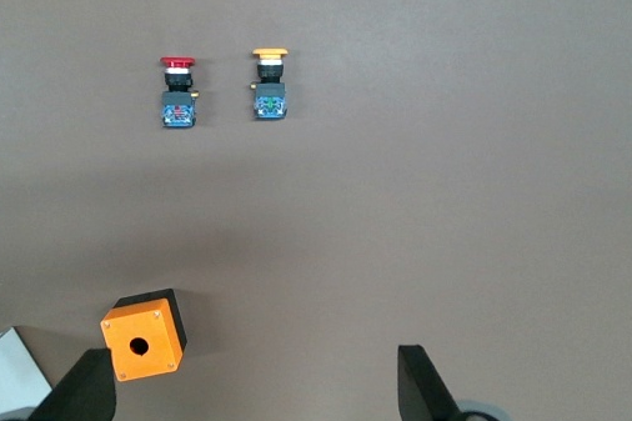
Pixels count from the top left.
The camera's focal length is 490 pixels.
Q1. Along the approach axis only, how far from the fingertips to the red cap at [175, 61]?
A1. Close to 15.1 inches.

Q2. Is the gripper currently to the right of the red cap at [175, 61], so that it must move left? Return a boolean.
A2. True

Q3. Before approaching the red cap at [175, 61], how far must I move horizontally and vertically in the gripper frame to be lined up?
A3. Move the gripper 4.2 inches left and 5.7 inches up.

